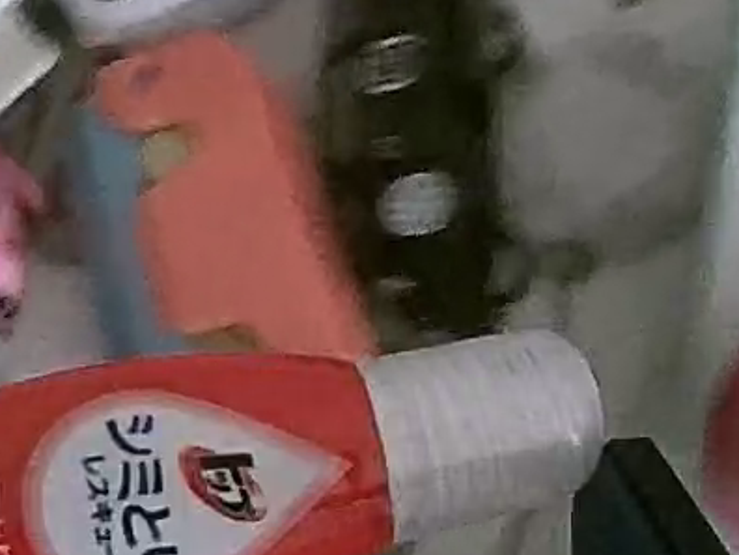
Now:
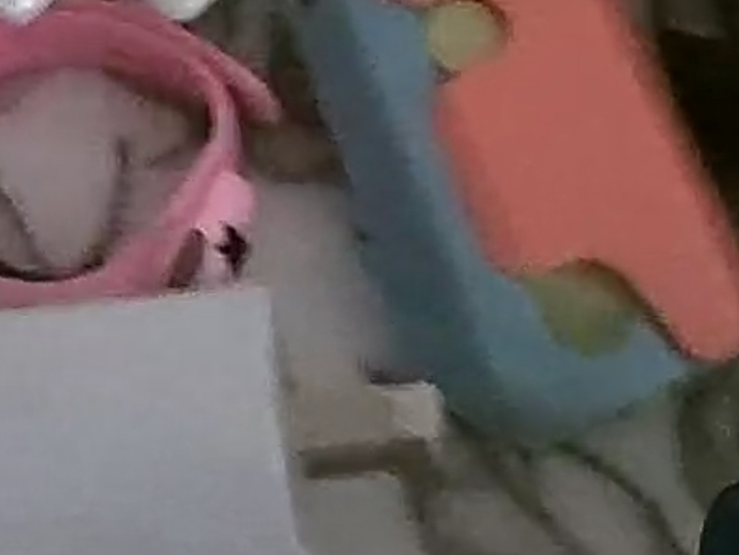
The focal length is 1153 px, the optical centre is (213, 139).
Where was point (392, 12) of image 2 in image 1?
[118, 136]
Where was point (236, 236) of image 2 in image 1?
[3, 298]
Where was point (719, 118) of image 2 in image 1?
[355, 223]
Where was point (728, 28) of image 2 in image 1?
[361, 153]
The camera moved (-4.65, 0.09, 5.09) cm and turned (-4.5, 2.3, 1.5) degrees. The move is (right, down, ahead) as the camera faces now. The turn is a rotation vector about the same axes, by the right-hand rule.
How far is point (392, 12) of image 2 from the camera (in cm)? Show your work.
In image 1: (118, 136)
Lens distortion: small
Without the rotation = (118, 136) rotated by (4.5, -2.3, -1.5) degrees = (70, 48)
Disparity in x = 70 - 392 = -322 px
Pixels from centre = 70 - 213 = -143 px
Depth = (focal length * move right - pixels from centre * move ahead) / disparity = (1153 * (-4.65) - (-143) * 5.09) / (-322) = (-5361.45 - (-727.87)) / (-322) = -4633.58 / (-322) = 14.4 cm
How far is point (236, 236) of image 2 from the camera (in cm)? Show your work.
In image 1: (3, 298)
Lens distortion: small
Without the rotation = (3, 298) rotated by (4.5, -2.3, -1.5) degrees = (-40, 213)
Disparity in x = -40 - 236 = -276 px
Pixels from centre = -40 - 213 = -253 px
Depth = (focal length * move right - pixels from centre * move ahead) / disparity = (1153 * (-4.65) - (-253) * 5.09) / (-276) = (-5361.45 - (-1287.77)) / (-276) = -4073.68 / (-276) = 14.8 cm
